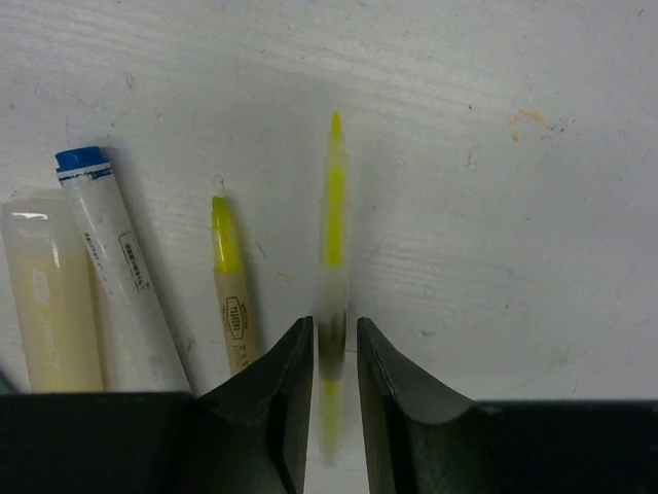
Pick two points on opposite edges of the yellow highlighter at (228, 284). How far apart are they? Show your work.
Actual size: about 1.1 cm
Endpoints: (216, 287), (246, 282)
Size in the image = sqrt((246 - 216)^2 + (287 - 282)^2) = 30 px
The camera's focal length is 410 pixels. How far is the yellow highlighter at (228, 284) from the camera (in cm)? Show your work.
Distance = focal length * actual size / size in the image = 410 * 1.1 / 30 = 15.0 cm
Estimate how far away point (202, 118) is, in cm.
13.3
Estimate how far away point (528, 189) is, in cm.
14.8
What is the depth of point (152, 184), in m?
0.14
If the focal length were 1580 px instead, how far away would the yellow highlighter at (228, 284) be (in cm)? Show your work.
Distance = focal length * actual size / size in the image = 1580 * 1.1 / 30 = 57.9 cm
